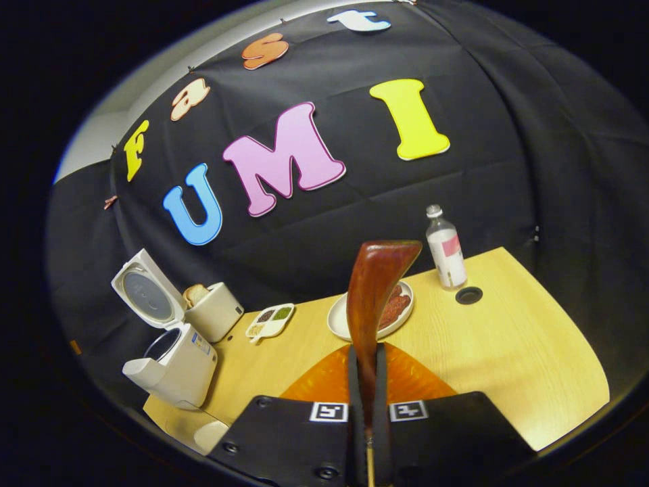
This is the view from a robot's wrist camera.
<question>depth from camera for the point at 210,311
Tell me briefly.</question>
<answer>Roughly 63.5 cm from the viewpoint.</answer>
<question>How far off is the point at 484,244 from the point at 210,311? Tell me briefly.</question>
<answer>93.7 cm or so.</answer>
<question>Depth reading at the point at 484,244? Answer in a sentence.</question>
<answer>I'd say 54.0 cm.</answer>
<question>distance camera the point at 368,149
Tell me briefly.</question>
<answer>Estimated at 54.1 cm.</answer>
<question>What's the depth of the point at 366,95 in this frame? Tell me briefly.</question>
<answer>Around 48.4 cm.</answer>
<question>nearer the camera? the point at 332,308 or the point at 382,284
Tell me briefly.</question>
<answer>The point at 382,284.</answer>
